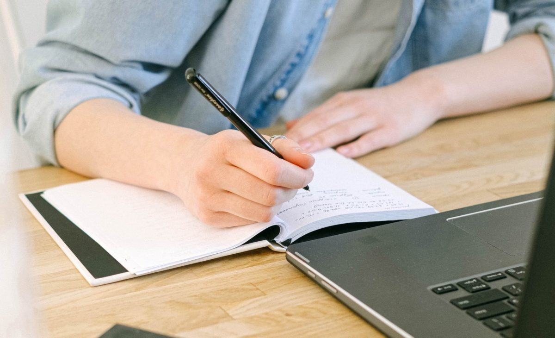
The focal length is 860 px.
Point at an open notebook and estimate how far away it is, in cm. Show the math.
Pixel: (193, 240)
Edge pixels: (49, 232), (432, 207)
Apparent span = √((432 − 49)² + (232 − 207)²) = 384 px
Real span ≈ 27.7 cm
Distance from the camera = focal length × real span ÷ apparent span = 860 × 27.7 ÷ 384 = 62.0 cm
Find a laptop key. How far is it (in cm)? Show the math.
Pixel: (479, 298)
Edge pixels: (452, 303), (506, 293)
Apparent span = √((506 − 452)² + (303 − 293)²) = 55 px
Real span ≈ 3.2 cm
Distance from the camera = focal length × real span ÷ apparent span = 860 × 3.2 ÷ 55 = 50.0 cm
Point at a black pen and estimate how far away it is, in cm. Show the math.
Pixel: (229, 111)
Edge pixels: (185, 71), (308, 188)
Apparent span = √((308 − 185)² + (188 − 71)²) = 170 px
Real span ≈ 11.1 cm
Distance from the camera = focal length × real span ÷ apparent span = 860 × 11.1 ÷ 170 = 56.2 cm
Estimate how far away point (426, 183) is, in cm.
70.7
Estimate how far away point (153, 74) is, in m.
0.78
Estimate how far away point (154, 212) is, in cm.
62.9
